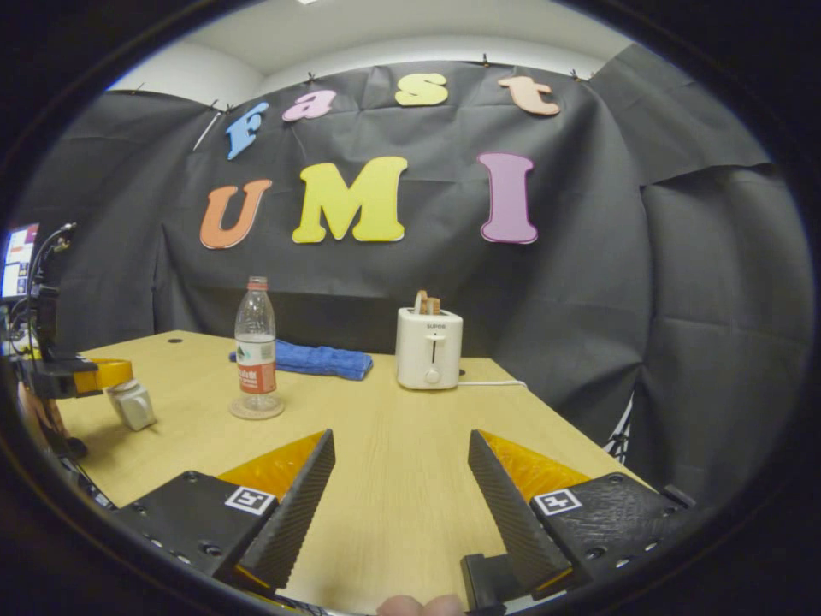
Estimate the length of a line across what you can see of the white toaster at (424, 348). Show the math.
True span ~ 13.0 cm
Endpoints: (395, 347), (460, 351)
Span in pixels = sqrt((460 - 395)**2 + (351 - 347)**2) = 65 px
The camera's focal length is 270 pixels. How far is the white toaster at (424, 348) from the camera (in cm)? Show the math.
Distance from the camera = focal length * true span / span in pixels = 270 * 13.0 / 65 = 54.0 cm
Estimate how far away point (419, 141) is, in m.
0.70
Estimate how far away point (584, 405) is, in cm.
63.2
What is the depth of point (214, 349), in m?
0.68
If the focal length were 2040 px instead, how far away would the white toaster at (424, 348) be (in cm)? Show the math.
Distance from the camera = focal length * true span / span in pixels = 2040 * 13.0 / 65 = 408.0 cm
